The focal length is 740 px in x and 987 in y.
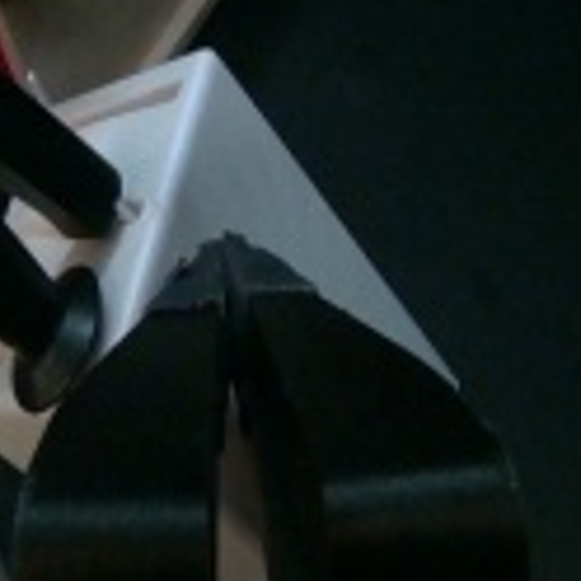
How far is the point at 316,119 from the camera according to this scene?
28.8 centimetres

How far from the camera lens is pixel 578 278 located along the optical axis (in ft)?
0.853

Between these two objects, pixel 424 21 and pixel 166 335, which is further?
pixel 424 21

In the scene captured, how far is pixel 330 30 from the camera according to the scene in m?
0.305

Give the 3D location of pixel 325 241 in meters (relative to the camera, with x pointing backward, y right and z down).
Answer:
(-0.167, 0.008, -0.008)

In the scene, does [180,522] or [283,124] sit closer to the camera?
[180,522]

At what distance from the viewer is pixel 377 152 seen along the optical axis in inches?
11.08

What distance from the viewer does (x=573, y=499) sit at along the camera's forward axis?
23.4 centimetres

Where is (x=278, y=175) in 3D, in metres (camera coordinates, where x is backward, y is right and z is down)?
(-0.153, -0.003, -0.018)

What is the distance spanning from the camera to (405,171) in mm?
278

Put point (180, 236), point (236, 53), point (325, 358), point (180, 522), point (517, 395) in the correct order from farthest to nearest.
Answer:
point (236, 53) > point (517, 395) > point (180, 236) > point (325, 358) > point (180, 522)

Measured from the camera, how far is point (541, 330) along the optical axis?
25.4cm

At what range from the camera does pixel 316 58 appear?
300 mm

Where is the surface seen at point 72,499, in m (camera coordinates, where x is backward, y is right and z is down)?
(-0.074, -0.022, 0.016)

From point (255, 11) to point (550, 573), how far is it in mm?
192

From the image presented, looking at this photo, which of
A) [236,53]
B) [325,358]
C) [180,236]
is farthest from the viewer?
[236,53]

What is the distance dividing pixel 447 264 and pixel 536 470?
0.187 feet

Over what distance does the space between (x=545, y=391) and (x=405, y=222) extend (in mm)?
62

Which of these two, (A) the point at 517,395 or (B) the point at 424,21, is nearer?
(A) the point at 517,395

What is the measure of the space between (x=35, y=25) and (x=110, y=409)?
0.164 meters

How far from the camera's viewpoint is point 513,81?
29.2 cm

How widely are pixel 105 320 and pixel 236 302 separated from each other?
0.073ft
